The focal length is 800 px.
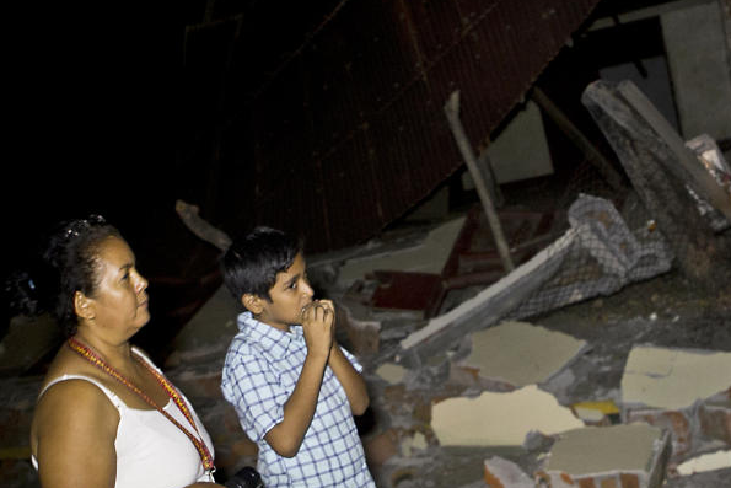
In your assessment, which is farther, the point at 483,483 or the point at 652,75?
the point at 652,75

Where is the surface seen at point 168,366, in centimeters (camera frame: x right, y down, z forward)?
(-168, 105, 684)

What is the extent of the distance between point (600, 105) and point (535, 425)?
2.25m

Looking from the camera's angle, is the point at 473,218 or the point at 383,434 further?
the point at 473,218

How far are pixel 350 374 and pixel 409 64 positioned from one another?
4.18 m

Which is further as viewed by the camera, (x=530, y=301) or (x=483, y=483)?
(x=530, y=301)

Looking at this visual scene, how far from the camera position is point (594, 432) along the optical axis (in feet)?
13.9

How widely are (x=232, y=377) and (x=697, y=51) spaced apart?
12598mm

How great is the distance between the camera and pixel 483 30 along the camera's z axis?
19.7 feet

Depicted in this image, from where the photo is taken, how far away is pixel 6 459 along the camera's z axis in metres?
6.51

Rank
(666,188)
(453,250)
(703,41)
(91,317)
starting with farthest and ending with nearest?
(703,41) → (453,250) → (666,188) → (91,317)

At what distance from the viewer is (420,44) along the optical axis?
20.4 feet

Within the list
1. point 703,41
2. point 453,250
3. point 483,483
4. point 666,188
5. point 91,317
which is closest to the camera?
point 91,317

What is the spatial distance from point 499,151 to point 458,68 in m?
8.34

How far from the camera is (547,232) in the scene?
711cm

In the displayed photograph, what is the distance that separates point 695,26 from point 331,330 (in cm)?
1255

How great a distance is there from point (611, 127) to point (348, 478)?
3896 mm

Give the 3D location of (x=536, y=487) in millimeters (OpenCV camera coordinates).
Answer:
(863, 1228, 4017)

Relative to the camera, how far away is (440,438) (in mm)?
4978

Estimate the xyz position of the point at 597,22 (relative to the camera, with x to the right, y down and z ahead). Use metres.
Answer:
(3.95, -3.76, 13.58)

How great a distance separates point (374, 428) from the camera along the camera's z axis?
5126 millimetres

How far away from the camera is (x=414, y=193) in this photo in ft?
19.7

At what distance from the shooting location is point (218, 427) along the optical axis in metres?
5.80
